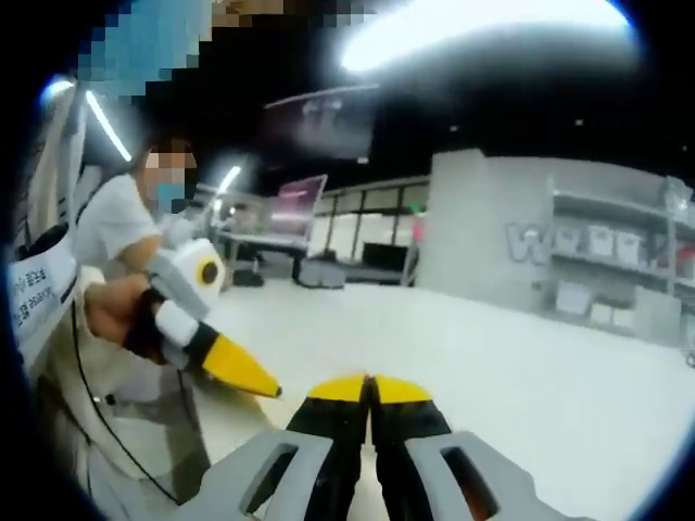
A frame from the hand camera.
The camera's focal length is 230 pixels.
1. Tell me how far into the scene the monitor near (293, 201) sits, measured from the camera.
Approx. 0.839 m.
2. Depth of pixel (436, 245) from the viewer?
Approx. 2.940 m.
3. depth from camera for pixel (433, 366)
Approx. 0.268 m.
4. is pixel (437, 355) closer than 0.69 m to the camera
Yes.
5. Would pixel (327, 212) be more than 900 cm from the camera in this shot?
No.
